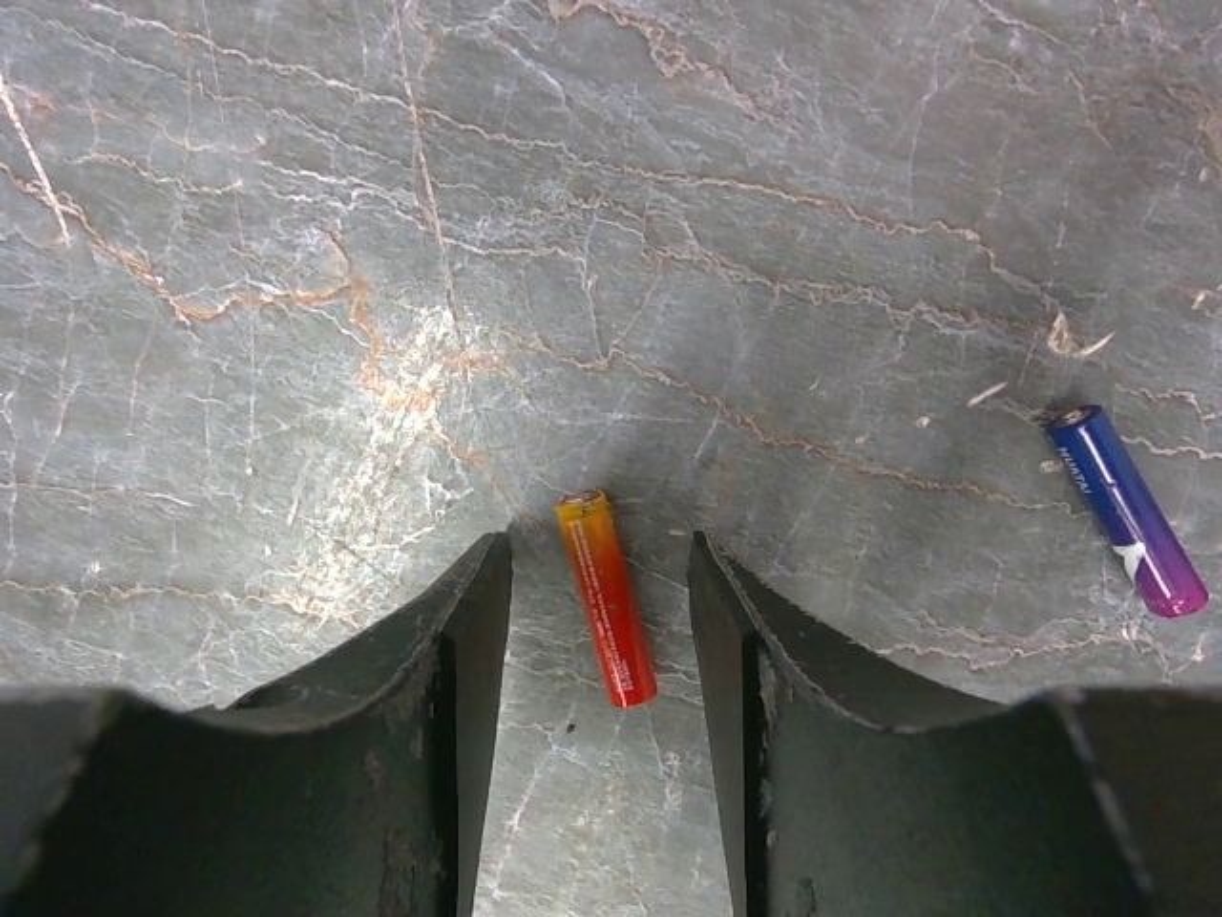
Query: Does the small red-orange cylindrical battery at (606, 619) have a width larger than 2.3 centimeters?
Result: No.
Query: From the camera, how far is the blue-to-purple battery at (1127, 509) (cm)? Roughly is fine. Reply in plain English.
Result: Looking through the camera, the blue-to-purple battery at (1127, 509) is about 14 centimeters away.
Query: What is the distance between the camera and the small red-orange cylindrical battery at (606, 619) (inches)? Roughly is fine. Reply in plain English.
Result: The distance between the lens and the small red-orange cylindrical battery at (606, 619) is 6 inches.
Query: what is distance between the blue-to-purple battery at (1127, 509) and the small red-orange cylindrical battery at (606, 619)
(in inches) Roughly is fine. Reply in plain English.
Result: The direct distance between the blue-to-purple battery at (1127, 509) and the small red-orange cylindrical battery at (606, 619) works out to 4 inches.
